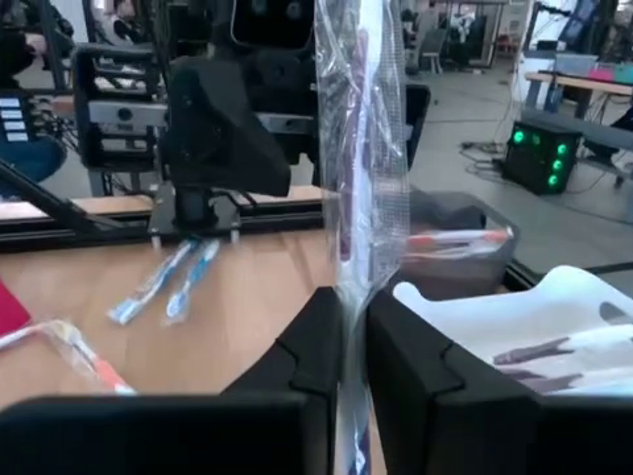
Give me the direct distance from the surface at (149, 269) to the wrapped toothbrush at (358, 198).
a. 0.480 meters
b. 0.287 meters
a.
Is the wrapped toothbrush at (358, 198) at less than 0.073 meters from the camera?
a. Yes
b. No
b.
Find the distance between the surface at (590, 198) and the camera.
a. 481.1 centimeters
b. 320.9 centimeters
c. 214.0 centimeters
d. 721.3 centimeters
b.
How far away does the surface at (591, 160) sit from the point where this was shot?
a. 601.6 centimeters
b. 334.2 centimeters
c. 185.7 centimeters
b.
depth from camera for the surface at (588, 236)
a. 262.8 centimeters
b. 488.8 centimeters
a.
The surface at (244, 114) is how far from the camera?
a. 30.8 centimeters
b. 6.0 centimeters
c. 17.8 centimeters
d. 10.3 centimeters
c.
